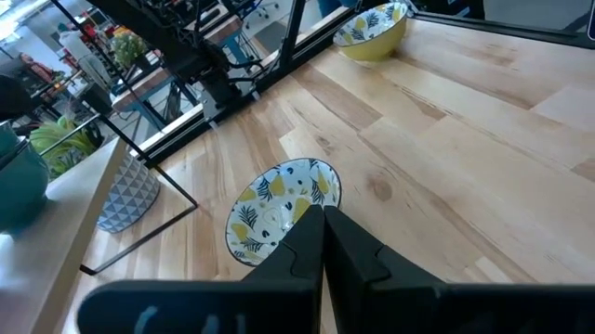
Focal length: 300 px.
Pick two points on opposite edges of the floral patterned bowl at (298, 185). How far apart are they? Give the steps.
True size ≈ 12.0 cm
Edge pixels: (227, 243), (330, 167)
Size in the image = √((330 - 227)² + (243 - 167)²) = 128 px
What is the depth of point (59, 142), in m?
0.451
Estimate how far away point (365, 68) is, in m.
0.494
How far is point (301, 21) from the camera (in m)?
0.621
